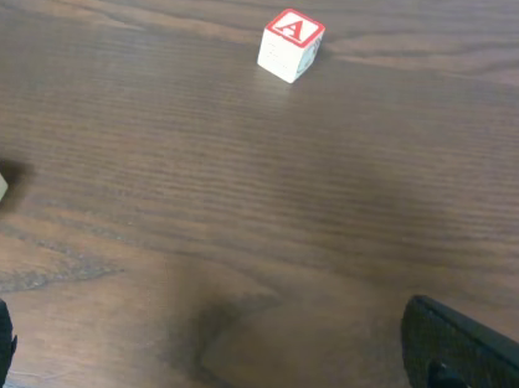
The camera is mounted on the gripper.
The cube near <289, 44> is located eight inches from the end effector's fingertips.
